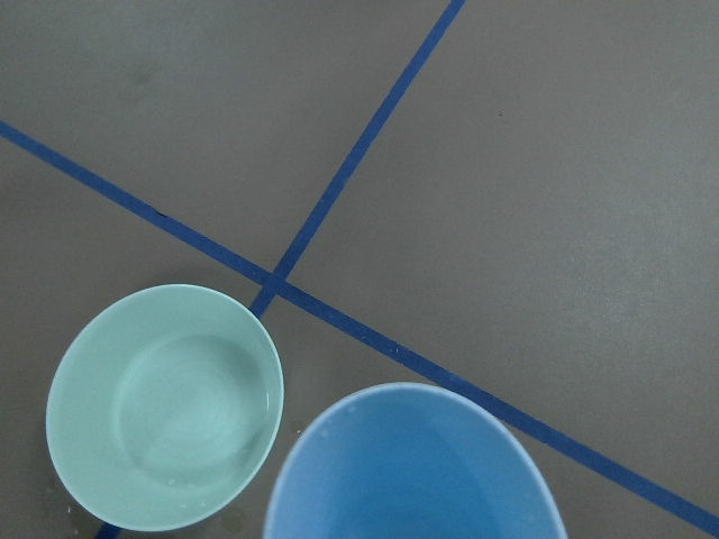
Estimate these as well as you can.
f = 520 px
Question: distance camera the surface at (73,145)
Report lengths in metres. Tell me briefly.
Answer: 0.37 meters, roughly.

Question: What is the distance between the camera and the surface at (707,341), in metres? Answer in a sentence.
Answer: I'd estimate 0.30 meters.

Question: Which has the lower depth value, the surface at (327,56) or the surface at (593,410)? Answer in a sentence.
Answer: Pretty sure it's the surface at (593,410).

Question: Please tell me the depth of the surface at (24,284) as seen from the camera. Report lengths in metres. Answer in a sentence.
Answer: It's roughly 0.33 meters from the lens.

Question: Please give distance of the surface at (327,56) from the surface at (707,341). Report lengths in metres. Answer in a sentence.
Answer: My estimate is 0.32 meters.

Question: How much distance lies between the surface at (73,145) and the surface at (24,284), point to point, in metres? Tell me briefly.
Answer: Close to 0.11 meters.

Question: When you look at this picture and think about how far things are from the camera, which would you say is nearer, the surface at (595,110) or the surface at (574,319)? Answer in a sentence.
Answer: I'd say the surface at (574,319).

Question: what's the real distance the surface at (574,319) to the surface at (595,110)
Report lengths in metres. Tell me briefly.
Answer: Roughly 0.16 meters.

